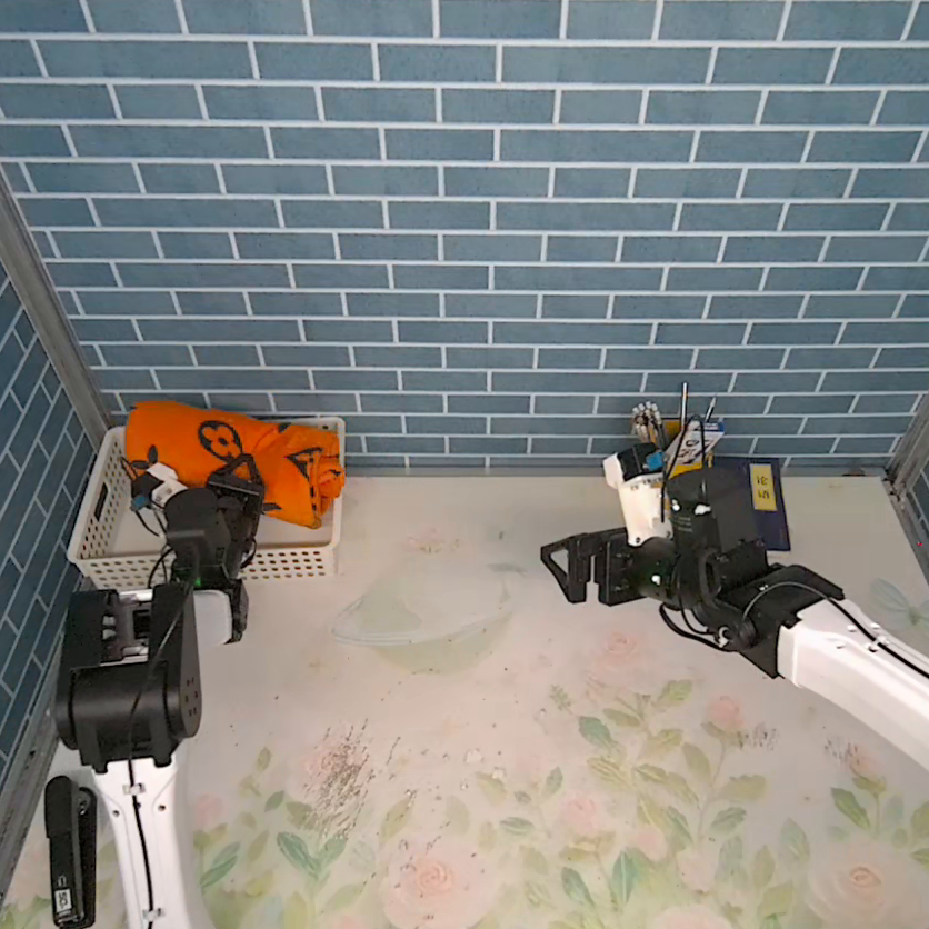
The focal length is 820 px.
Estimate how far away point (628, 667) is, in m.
1.03
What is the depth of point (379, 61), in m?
0.83
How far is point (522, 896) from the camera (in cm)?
84.6
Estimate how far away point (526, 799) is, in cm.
91.2
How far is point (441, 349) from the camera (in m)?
1.10
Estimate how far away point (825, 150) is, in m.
0.90
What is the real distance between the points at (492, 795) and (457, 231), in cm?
65.2
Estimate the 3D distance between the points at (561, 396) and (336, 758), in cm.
58.0
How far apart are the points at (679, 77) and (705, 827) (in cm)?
79.3
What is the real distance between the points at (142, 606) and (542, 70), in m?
0.65
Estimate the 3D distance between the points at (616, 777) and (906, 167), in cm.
75.6
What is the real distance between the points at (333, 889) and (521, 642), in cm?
36.7
